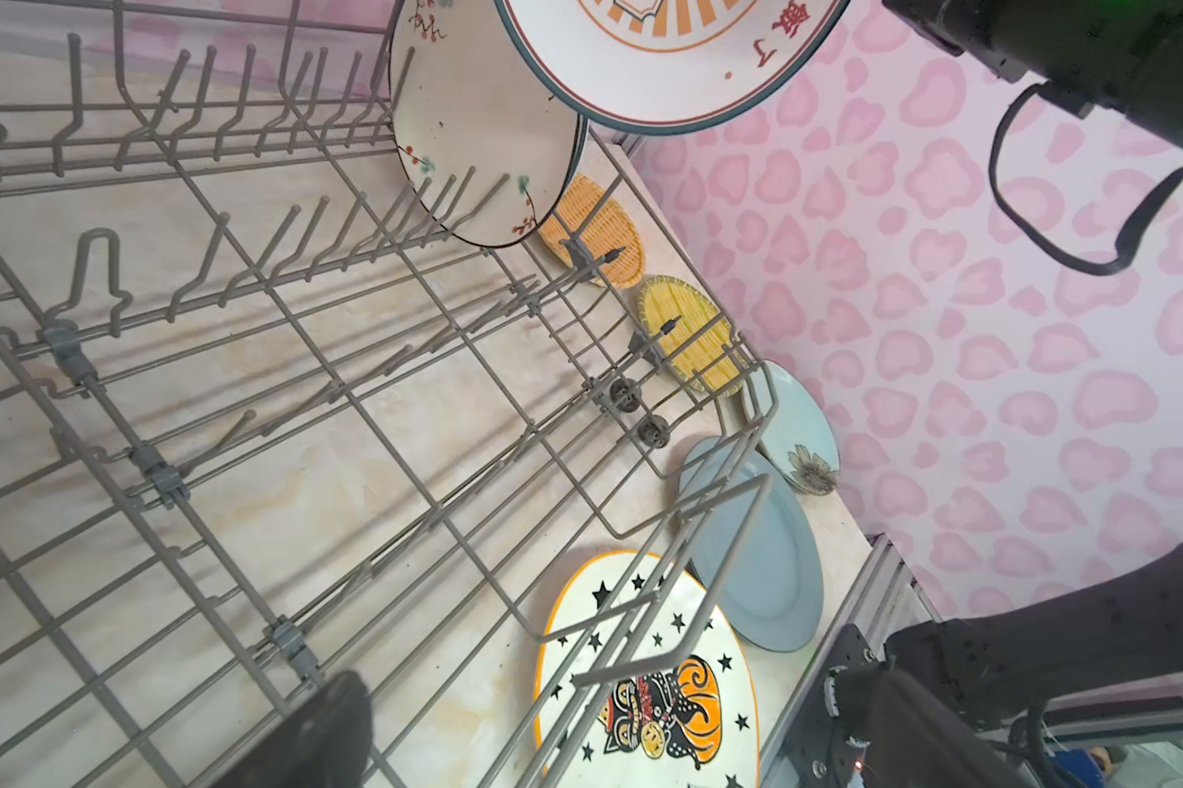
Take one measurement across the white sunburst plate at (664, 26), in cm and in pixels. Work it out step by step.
Physical span ≈ 16.4 cm
Opposite edges: (511, 34), (827, 34)
Apparent span = 827 - 511 = 316 px
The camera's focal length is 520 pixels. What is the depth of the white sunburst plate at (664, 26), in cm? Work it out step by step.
Distance from the camera = focal length · physical span / apparent span = 520 · 16.4 / 316 = 27.0 cm
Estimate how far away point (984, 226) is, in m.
0.645
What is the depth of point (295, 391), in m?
0.361
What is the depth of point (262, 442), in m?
0.337
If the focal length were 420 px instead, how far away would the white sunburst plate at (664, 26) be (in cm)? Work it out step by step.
Distance from the camera = focal length · physical span / apparent span = 420 · 16.4 / 316 = 21.8 cm
